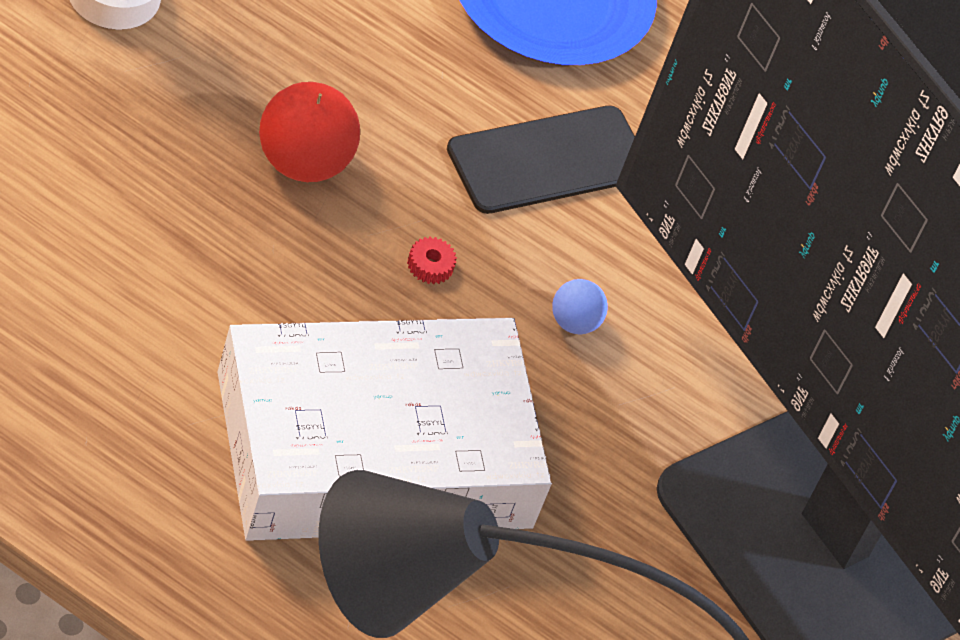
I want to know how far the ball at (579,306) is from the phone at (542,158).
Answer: Approx. 17 cm
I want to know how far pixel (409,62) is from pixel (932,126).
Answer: Approx. 64 cm
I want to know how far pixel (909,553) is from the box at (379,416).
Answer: Approx. 40 cm
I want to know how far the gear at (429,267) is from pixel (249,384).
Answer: Approx. 22 cm
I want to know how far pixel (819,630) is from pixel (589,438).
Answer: Approx. 23 cm
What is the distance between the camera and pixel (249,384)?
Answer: Approx. 262 cm
